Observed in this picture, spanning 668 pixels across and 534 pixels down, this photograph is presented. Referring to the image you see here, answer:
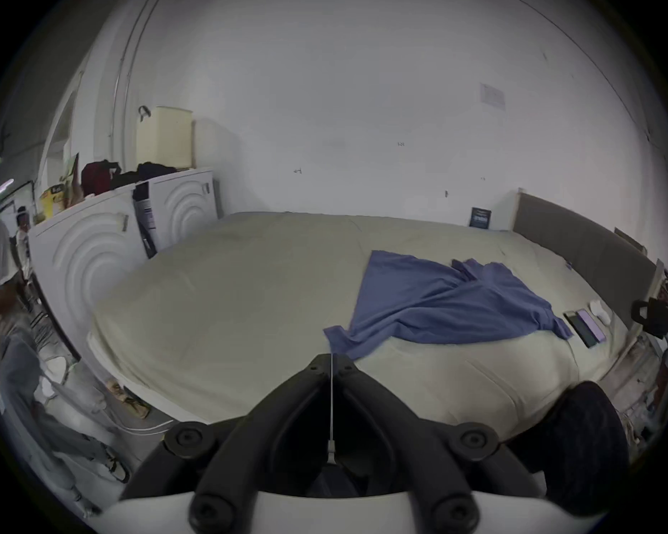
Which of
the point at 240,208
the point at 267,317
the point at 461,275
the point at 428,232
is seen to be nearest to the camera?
the point at 267,317

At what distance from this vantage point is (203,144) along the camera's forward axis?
1141mm

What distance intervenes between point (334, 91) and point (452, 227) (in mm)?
1073

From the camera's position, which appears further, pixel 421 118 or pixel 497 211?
pixel 497 211

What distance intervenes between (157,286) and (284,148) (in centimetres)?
110.1

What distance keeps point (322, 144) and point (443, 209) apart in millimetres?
913

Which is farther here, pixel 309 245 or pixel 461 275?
pixel 309 245

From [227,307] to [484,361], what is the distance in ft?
1.75

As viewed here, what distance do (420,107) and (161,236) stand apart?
1.66 meters

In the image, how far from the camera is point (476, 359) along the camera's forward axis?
11.42 inches

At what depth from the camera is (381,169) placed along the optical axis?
3.815ft

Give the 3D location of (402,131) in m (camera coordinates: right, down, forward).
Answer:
(0.421, -0.835, 1.029)

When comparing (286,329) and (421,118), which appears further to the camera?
(421,118)

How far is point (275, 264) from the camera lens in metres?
0.57

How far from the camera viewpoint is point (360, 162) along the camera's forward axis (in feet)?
3.79

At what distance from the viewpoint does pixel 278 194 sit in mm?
1299

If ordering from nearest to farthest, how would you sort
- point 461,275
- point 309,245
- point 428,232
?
point 461,275 < point 309,245 < point 428,232

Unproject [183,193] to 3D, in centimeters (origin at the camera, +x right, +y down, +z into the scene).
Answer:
(-88.0, -42.9, 92.7)

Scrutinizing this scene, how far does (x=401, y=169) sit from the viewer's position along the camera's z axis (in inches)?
45.11

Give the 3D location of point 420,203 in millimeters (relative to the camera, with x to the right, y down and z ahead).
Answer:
(579, -423, 1234)

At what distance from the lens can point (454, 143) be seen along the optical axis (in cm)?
100.6

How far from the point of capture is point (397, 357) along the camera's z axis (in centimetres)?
31.1

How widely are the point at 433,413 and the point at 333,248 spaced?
1.808 feet
